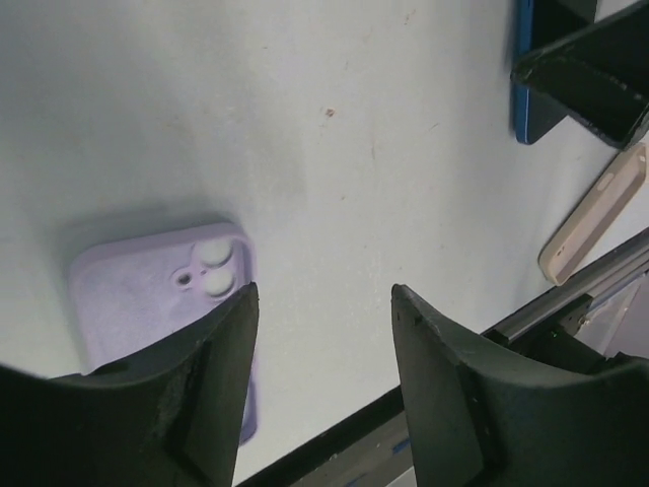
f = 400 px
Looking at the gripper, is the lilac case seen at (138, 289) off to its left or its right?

left

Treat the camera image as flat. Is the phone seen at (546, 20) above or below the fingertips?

above

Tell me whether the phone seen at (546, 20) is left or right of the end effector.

right

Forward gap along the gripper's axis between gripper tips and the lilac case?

about 10 mm

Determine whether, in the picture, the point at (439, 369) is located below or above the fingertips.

below

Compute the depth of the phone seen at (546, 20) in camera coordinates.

about 218 mm

